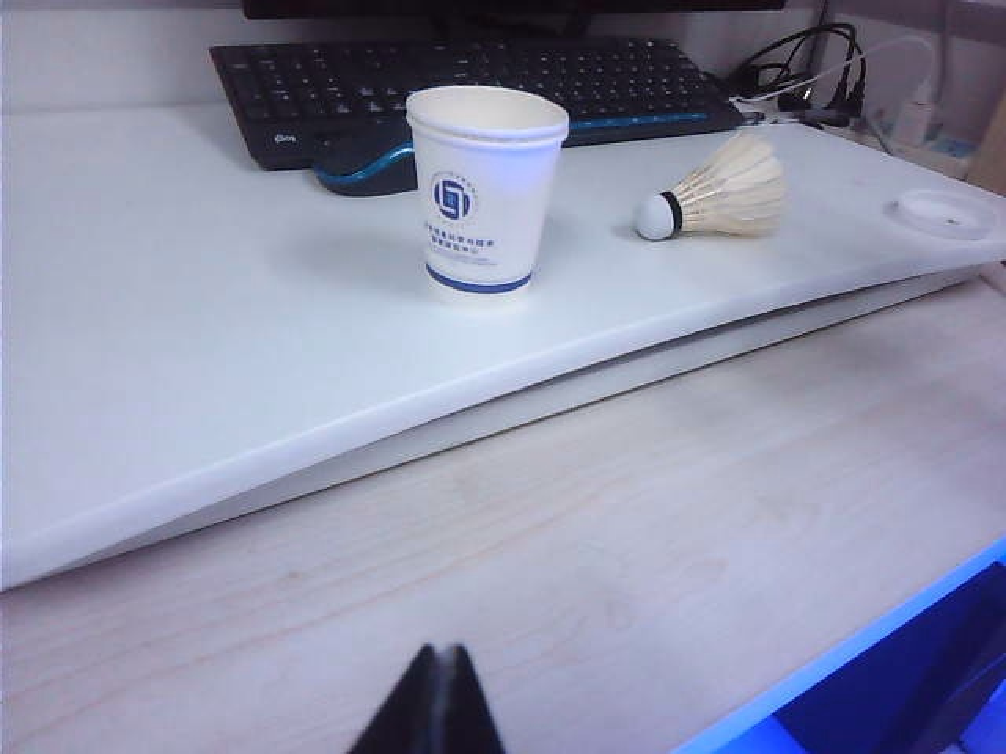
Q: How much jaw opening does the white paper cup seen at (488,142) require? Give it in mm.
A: Approx. 58mm
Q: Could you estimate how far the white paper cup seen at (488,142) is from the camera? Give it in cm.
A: Approx. 28.9cm
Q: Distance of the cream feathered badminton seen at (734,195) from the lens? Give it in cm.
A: Approx. 43.2cm
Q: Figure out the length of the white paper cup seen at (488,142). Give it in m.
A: Approx. 0.098m
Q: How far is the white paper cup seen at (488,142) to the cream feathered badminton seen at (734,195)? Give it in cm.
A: Approx. 20.3cm
